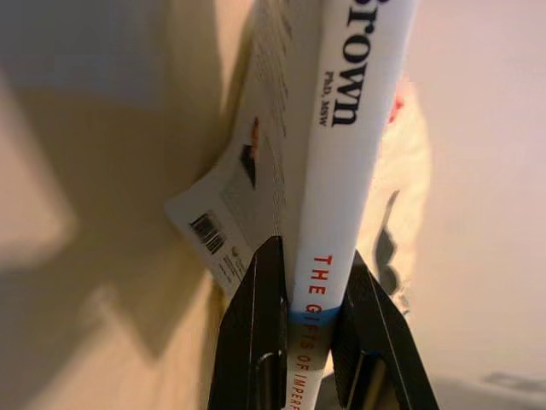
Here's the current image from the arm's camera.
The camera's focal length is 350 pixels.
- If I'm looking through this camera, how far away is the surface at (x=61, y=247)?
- 11.6 centimetres
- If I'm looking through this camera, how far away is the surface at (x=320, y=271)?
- 6.8 centimetres
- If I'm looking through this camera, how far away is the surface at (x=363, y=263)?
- 8.3 centimetres
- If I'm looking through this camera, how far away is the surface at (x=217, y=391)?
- 6.0 centimetres
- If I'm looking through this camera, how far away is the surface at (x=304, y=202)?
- 6.2 centimetres
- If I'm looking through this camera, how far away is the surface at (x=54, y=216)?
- 11.3 centimetres
